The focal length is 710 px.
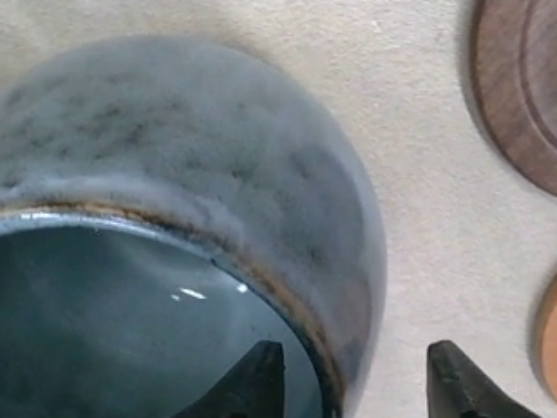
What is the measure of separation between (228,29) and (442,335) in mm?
109

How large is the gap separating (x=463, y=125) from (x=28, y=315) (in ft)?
0.374

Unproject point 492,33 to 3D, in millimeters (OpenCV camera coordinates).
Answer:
(50, -41, 165)

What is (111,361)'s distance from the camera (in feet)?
0.561

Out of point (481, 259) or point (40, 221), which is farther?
point (481, 259)

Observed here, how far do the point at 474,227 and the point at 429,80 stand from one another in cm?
4.5

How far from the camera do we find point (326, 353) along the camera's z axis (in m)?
0.108

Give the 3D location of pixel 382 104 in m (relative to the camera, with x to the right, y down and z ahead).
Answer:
(0.027, -0.027, 0.183)

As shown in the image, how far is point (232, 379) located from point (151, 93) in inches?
1.90

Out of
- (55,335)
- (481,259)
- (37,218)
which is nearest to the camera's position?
(37,218)

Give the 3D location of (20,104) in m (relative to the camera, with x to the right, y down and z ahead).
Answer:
(-0.040, -0.016, 0.119)

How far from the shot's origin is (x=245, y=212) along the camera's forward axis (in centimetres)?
10.5

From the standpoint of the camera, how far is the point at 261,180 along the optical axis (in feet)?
0.362

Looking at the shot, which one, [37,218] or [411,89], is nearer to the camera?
[37,218]

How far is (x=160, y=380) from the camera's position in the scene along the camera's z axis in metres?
0.172

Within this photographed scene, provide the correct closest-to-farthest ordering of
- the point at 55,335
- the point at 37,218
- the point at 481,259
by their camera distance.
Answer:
1. the point at 37,218
2. the point at 55,335
3. the point at 481,259

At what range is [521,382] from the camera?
22.1cm

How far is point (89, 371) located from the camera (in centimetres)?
16.5

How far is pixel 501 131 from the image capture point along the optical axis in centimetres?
17.5

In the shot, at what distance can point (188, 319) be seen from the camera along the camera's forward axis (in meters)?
0.186

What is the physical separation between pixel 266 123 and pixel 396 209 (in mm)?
84

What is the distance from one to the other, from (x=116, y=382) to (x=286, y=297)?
79 mm
